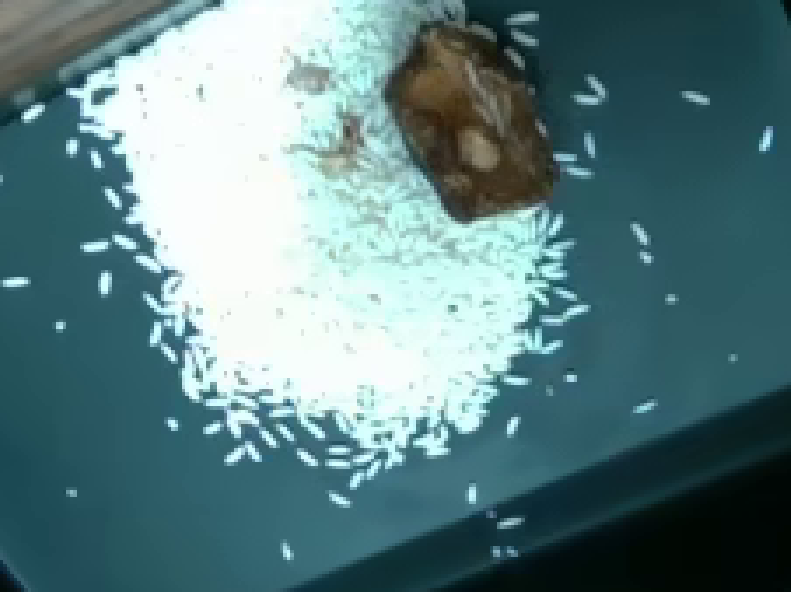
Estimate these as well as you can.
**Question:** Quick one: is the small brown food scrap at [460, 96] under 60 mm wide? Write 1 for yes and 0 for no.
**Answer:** 1

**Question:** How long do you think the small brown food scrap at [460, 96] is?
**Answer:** I'd guess 43 mm.

